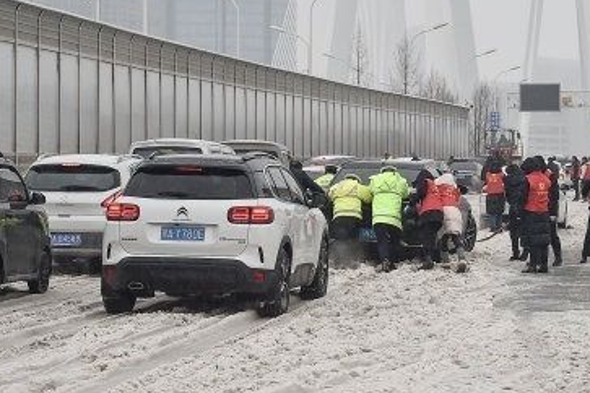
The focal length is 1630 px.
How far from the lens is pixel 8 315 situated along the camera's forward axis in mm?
15903

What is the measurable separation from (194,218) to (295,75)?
167 feet

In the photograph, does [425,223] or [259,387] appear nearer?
[259,387]

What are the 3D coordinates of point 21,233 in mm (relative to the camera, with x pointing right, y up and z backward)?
(-3023, -404, -18197)

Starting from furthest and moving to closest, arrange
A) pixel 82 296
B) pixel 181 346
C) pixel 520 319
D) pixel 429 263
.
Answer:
pixel 429 263
pixel 82 296
pixel 520 319
pixel 181 346

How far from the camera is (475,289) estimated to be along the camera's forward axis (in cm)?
1911

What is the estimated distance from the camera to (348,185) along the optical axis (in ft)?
77.6

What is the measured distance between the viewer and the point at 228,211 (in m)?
15.5

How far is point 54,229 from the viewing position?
22.0m

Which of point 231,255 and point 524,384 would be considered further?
point 231,255

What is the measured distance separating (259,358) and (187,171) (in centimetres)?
436

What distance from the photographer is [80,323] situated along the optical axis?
1496cm

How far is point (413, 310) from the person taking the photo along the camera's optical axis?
1610 cm

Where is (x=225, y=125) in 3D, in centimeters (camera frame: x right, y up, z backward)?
(-239, 242, -5596)

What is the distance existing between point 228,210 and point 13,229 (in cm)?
338

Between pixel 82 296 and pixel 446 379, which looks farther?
pixel 82 296

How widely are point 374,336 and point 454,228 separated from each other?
997 cm

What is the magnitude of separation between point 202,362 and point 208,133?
42309 millimetres

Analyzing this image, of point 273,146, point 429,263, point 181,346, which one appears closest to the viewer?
point 181,346

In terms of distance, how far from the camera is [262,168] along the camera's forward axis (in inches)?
647

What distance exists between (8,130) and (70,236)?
1430 cm

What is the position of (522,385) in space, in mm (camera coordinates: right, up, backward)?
(1467, -1221, -10522)

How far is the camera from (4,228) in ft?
57.6
